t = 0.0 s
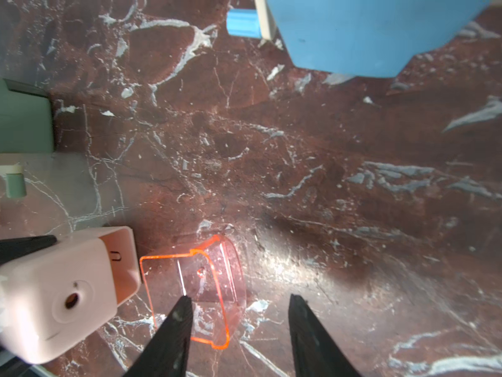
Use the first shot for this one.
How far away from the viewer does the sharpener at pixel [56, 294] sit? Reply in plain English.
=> It's about 0.115 meters away.
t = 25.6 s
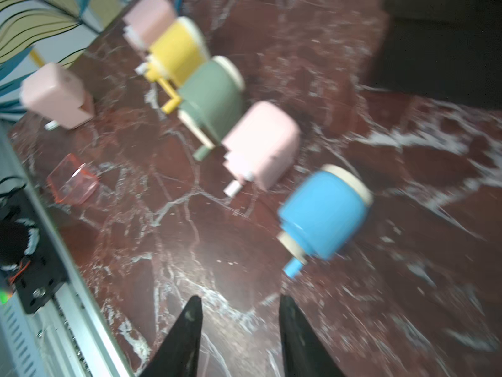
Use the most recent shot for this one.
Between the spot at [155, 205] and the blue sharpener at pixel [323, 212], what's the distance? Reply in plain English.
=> About 0.233 meters.
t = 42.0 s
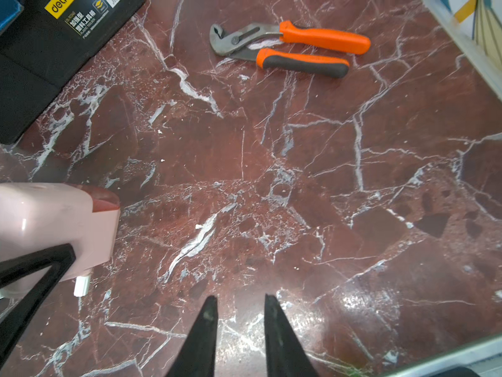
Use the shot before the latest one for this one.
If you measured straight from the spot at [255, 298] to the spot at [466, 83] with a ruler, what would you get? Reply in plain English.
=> Best guess: 0.307 meters.
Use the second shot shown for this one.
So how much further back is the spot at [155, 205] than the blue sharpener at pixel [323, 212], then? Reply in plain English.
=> It's 0.124 meters farther away.
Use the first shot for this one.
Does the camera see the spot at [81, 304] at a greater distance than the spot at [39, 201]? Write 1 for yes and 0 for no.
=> 0
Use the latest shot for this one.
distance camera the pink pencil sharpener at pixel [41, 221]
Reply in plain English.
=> Depth: 0.141 meters.
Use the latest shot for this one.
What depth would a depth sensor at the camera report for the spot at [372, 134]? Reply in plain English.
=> I'd estimate 0.250 meters.
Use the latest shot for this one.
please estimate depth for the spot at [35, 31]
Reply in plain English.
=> Maybe 0.259 meters.
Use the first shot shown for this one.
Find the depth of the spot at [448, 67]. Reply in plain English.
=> Close to 0.098 meters.
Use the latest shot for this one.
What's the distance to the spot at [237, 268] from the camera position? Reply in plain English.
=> Close to 0.252 meters.
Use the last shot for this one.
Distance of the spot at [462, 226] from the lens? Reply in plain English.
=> Its depth is about 0.224 meters.
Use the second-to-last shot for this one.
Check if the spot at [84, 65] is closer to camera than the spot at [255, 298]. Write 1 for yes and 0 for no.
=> 0
